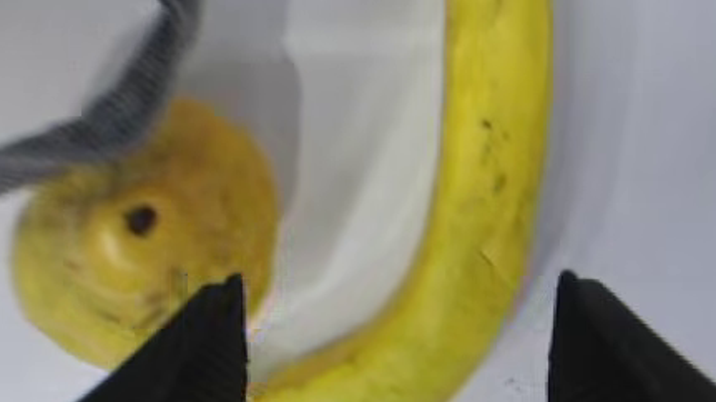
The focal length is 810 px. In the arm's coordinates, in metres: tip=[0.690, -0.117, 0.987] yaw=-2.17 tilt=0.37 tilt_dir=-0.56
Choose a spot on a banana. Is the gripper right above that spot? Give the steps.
Banana: pixel (361, 391)
Spot straight below the gripper: (392, 206)
Offset right in the picture ~ -0.009 m
Offset up in the picture ~ -0.052 m
Picture right, in the arm's axes = (cos(yaw), sin(yaw)) = (cos(-2.17), sin(-2.17)) = (-0.564, -0.826)
Picture up, in the arm's axes = (-sin(yaw), cos(yaw)) = (0.826, -0.564)
Move = offset right * picture right + offset up * picture up = -0.009 * (-0.564, -0.826) + (-0.052) * (0.826, -0.564) = (-0.038, 0.037) m
Goal = tip + move = (0.690, -0.117) + (-0.038, 0.037) = (0.652, -0.080) m
Distance to move = sqrt((-0.038)**2 + 0.037**2) = 0.053 m
Lined up (within 0.02 m)? 0.053 >= 0.02, so no
